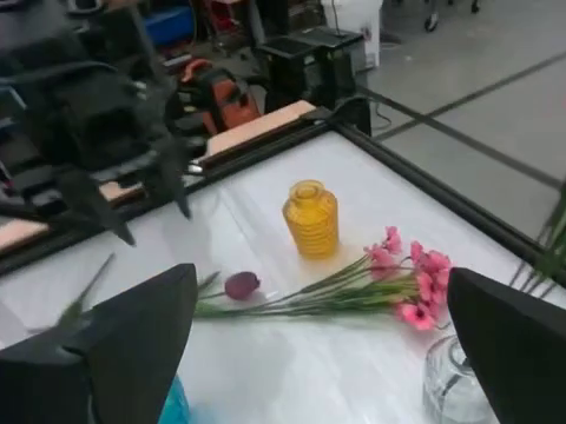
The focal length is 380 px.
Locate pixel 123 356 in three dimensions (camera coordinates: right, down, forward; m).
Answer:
(-0.028, 0.026, 0.068)

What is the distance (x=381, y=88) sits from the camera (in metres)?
2.748

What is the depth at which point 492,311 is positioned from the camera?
0.085 m

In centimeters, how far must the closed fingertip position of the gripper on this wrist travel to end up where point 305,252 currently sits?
41.5

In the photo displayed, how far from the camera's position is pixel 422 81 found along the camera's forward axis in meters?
2.685

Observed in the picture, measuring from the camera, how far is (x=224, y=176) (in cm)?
73.4

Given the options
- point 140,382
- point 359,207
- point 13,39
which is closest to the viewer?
point 140,382

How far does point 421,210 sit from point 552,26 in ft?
10.906

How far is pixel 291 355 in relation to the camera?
1.402 feet

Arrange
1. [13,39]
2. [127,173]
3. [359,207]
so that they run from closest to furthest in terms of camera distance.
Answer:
[13,39] < [127,173] < [359,207]

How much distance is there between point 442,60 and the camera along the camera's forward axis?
2875 millimetres

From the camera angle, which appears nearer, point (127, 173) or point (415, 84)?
point (127, 173)

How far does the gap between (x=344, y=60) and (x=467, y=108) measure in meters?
0.803

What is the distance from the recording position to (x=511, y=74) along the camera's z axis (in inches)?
97.75

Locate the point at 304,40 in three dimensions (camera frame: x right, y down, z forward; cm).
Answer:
(13.5, -105.5, 233.9)

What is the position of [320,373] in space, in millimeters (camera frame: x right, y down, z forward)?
(40, 173, 404)

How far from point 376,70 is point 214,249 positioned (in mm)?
2828

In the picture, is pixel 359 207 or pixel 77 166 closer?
pixel 77 166

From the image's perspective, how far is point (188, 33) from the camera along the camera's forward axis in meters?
4.037

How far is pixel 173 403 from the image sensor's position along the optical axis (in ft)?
1.064

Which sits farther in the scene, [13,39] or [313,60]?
[313,60]

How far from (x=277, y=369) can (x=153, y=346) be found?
14.52 inches

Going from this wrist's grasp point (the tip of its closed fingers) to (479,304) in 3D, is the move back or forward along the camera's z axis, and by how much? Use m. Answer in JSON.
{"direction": "back", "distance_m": 0.019}

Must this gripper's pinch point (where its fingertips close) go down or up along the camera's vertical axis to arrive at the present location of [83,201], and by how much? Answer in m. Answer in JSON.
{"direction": "up", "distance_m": 0.028}

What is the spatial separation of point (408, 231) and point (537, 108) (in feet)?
7.012

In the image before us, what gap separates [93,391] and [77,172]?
32.2 centimetres

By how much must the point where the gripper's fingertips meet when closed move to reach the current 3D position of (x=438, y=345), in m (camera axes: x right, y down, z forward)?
(0.117, 0.093, 0.204)
